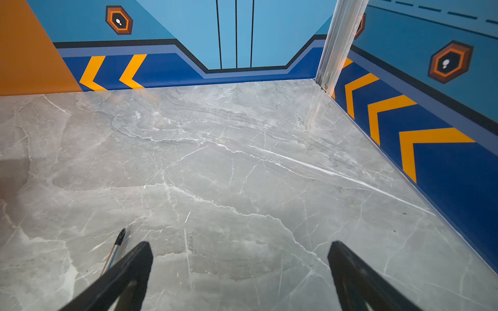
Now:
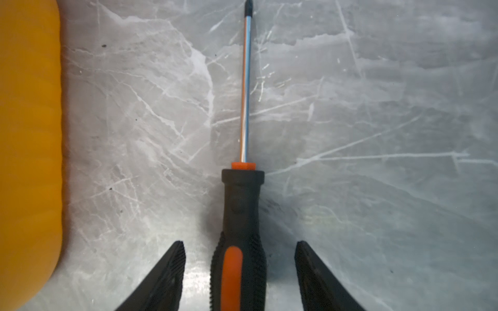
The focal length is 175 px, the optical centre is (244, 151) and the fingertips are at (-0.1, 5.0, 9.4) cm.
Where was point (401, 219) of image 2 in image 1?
out of view
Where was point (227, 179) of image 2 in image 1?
out of view
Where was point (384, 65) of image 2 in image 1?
[208, 278]
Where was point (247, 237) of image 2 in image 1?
out of view
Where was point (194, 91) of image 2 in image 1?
[52, 307]
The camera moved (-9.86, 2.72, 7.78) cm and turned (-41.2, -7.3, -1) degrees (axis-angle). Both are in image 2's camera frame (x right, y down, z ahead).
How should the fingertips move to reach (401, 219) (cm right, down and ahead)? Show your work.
In image 1: out of view, so can't triangulate
Depth: about 10.5 cm
Right of the camera: about 9.5 cm
Down from the camera: about 3.8 cm
Offset = (right, down, depth) - fingertips = (9.5, 3.8, 10.5) - (-0.1, 5.0, 9.4) = (9.6, -1.2, 1.1) cm
Between the fingers? no
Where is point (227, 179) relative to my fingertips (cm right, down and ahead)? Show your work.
In image 1: out of view, so can't triangulate
Depth: about 9.6 cm
Right of the camera = (x - centre x) * depth / focal length = (227 - 244) * 9.6 / 175 = -0.9 cm
Down from the camera = (y - centre y) * depth / focal length = (179 - 151) * 9.6 / 175 = 1.5 cm
Offset = (right, down, depth) - fingertips = (-0.9, 1.5, 9.6) - (-0.1, 5.0, 9.4) = (-0.8, -3.5, 0.2) cm
Between the fingers? no
